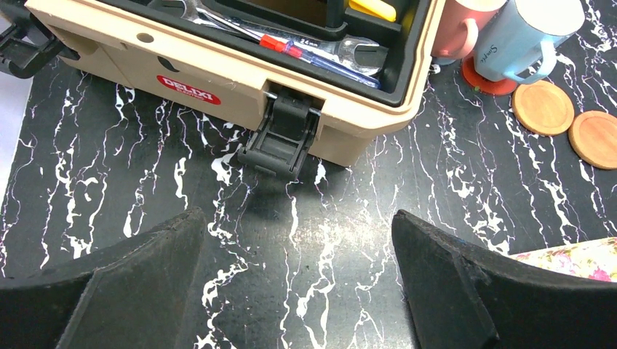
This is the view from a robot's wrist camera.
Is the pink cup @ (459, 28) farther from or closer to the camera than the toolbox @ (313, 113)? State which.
farther
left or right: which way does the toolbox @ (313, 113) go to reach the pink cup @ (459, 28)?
right
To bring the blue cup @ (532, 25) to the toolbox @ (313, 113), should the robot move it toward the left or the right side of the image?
left
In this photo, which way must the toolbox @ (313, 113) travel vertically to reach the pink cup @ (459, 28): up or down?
up
